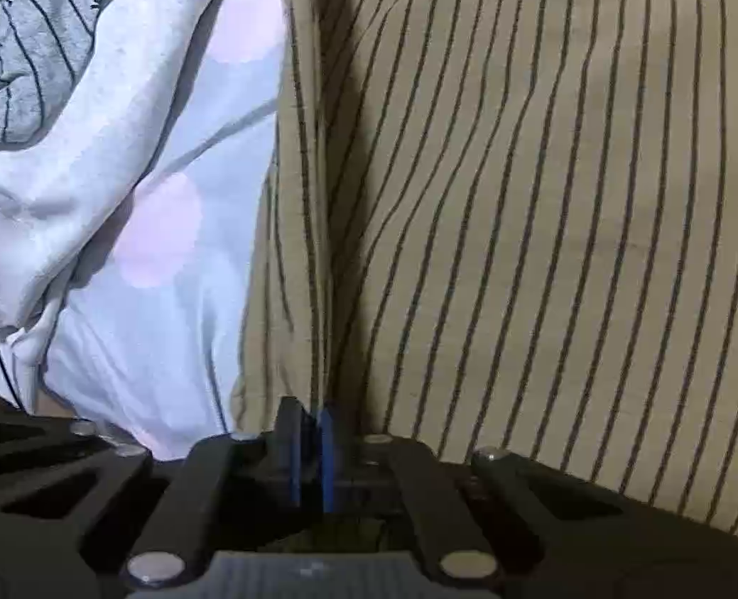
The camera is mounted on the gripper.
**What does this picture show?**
It shows a close view of your black gripper in front of several pieces of fabric, including a tan one with dark stripes and a pale one with pink dots.

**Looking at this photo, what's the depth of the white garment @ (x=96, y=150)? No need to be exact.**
284 millimeters

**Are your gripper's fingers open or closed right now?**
Closed, or very nearly so.

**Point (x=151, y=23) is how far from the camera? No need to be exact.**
285 millimeters

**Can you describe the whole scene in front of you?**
Tan fabric with dark stripes fills most of the right side of the view, with a fold running down its left part. To the left are a pale bluish fabric with pink dots, a plain whitish fabric and a bit of grey fabric with dark lines. Your black gripper, with some blue at its fingertips, reaches in along the bottom.

